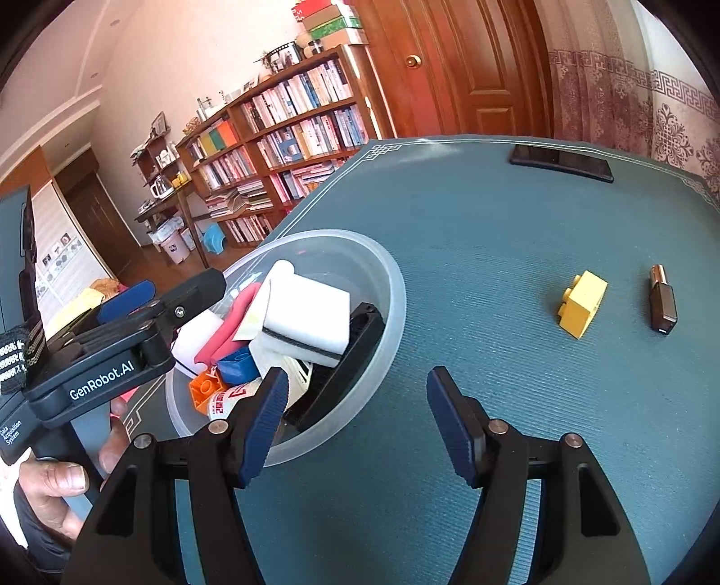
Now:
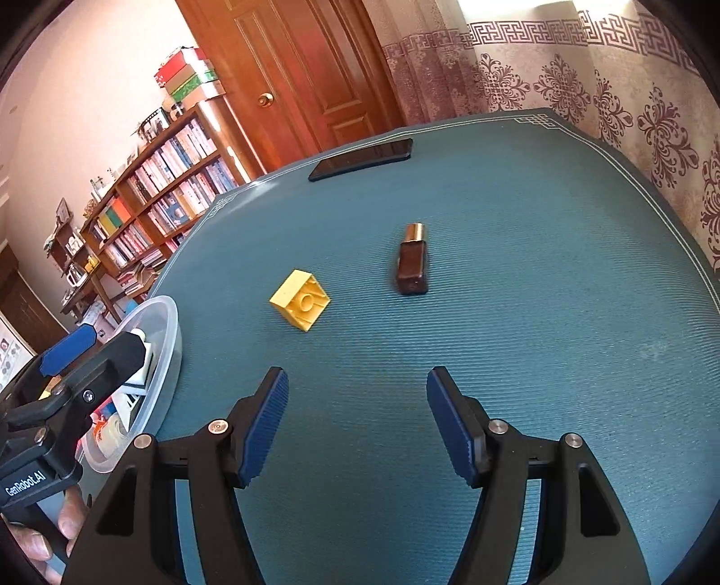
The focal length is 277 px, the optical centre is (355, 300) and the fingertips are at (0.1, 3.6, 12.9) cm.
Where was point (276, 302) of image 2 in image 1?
[579, 302]
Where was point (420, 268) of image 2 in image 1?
[673, 313]
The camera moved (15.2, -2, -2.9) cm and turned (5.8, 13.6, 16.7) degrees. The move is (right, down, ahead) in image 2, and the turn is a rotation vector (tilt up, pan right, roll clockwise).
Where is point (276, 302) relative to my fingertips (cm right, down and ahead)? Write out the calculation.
In image 1: (579, 302)
Lens distortion: too large to triangulate
Depth ≈ 18.6 cm
Right of the camera = (x − centre x) × depth ÷ focal length = (276 − 355) × 18.6 ÷ 277 = -5.3 cm
Down from the camera = (y − centre y) × depth ÷ focal length = (302 − 300) × 18.6 ÷ 277 = 0.1 cm
Offset = (right, down, depth) − fingertips = (-5.3, 0.1, 18.6) − (0.1, 3.6, 12.9) = (-5.4, -3.5, 5.7) cm
Between the fingers? no
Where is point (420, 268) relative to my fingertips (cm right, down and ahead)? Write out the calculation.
In image 1: (673, 313)
Lens distortion: too large to triangulate
Depth ≈ 17.4 cm
Right of the camera = (x − centre x) × depth ÷ focal length = (420 − 355) × 17.4 ÷ 277 = 4.1 cm
Down from the camera = (y − centre y) × depth ÷ focal length = (268 − 300) × 17.4 ÷ 277 = -2.0 cm
Offset = (right, down, depth) − fingertips = (4.1, -2.0, 17.4) − (0.1, 3.6, 12.9) = (4.0, -5.6, 4.5) cm
Between the fingers? no
